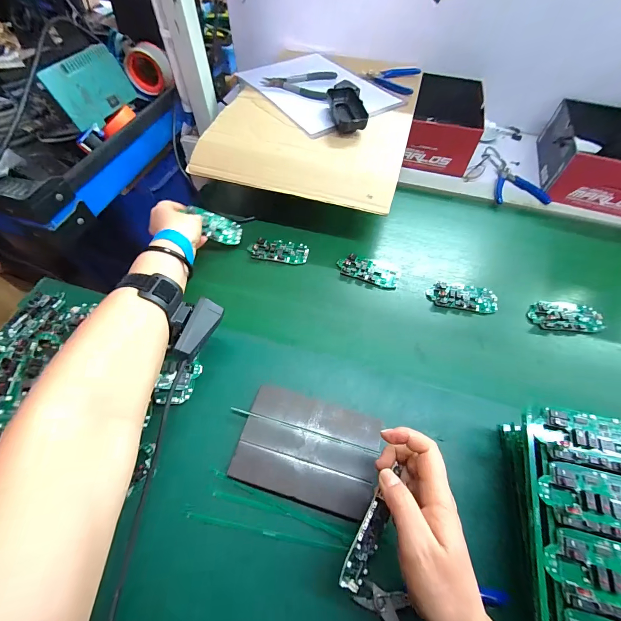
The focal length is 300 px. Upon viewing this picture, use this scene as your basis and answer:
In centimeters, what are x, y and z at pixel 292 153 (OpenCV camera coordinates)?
(-2.9, -25.8, 49.4)

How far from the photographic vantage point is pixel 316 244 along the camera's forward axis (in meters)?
0.50

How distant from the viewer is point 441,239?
51.8cm

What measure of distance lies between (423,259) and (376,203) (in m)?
0.12

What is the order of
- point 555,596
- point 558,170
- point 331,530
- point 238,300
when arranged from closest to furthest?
1. point 555,596
2. point 331,530
3. point 238,300
4. point 558,170

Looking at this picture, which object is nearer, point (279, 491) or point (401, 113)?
point (279, 491)

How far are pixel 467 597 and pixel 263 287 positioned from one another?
1.262 feet

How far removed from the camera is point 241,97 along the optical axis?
55.2 cm

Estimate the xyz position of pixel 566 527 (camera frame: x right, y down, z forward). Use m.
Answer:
(0.200, 0.169, 0.234)

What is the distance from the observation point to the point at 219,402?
35.9 centimetres

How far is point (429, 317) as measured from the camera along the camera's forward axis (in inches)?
17.31

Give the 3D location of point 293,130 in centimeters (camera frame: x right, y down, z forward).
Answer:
(-2.9, -30.4, 50.7)

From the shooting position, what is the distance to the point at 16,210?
1.367 feet

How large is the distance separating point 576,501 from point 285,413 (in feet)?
0.88

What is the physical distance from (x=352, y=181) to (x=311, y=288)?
0.592ft

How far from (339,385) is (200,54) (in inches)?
23.79

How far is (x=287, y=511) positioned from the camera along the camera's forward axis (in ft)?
0.99

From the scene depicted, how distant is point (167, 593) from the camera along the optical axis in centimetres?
26.0

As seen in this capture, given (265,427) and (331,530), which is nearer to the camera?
(331,530)

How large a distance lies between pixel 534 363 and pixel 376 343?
22.1 cm

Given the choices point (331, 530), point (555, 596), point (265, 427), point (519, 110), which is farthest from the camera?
point (519, 110)

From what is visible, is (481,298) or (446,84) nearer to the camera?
(481,298)

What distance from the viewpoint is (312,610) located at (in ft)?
0.89
